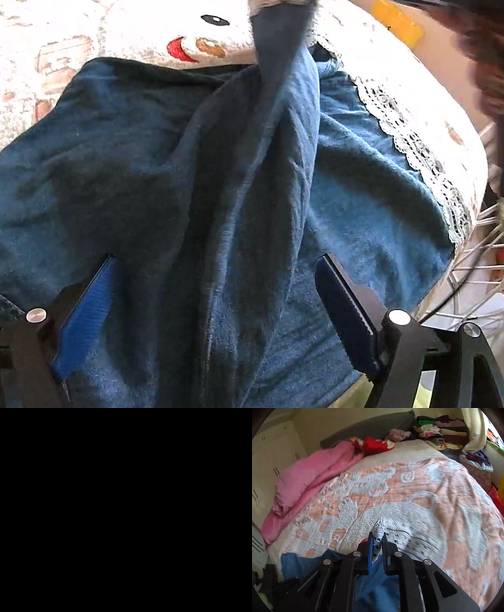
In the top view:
Question: What's the z-distance of the blue pants seen at [133, 177] from the camera, in metres?
Answer: 0.125 meters

Question: What's the z-distance of the surface at [429, 169] from the camera, in metres?
Answer: 0.252 meters

Question: What's the z-distance of the surface at [212, 405] from the camera, in metres?
Answer: 0.097 meters

Question: What's the z-distance of the surface at [17, 198] from the camera, in metres?
Answer: 0.103 meters

